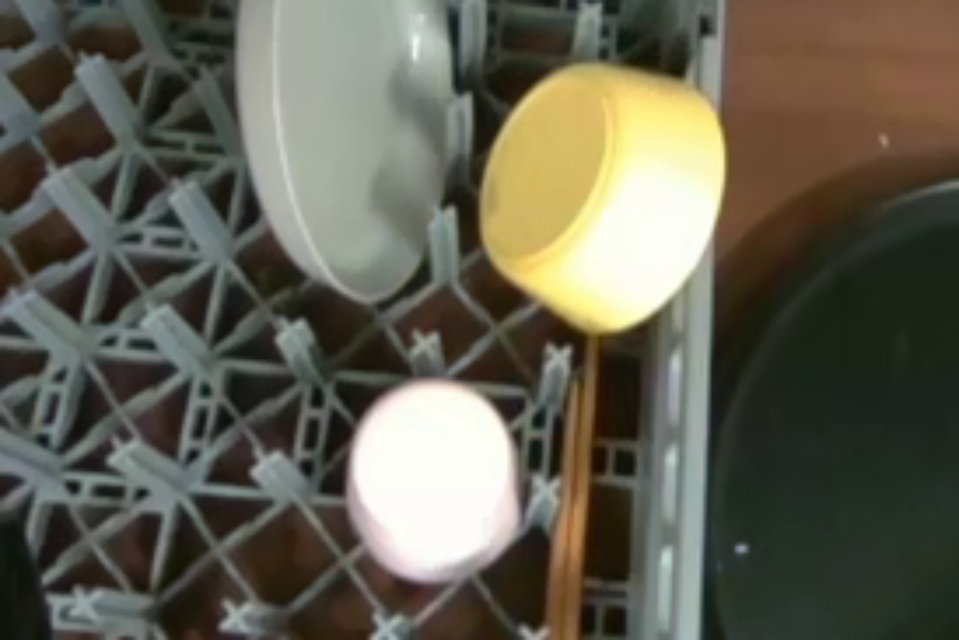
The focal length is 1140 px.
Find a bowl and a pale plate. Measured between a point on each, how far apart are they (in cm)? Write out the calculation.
Bowl: pixel (603, 194), depth ~ 44.8 cm
Pale plate: pixel (348, 64), depth ~ 48.0 cm
Offset across the image ~ 12.1 cm
Depth offset = 48.0 - 44.8 = 3.2 cm
Distance = sqrt(offset across the image**2 + depth offset**2) = sqrt(12.1**2 + 3.2**2) = 12.5 cm
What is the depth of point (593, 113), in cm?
46.2
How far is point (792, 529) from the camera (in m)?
0.520
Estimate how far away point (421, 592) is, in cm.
49.0
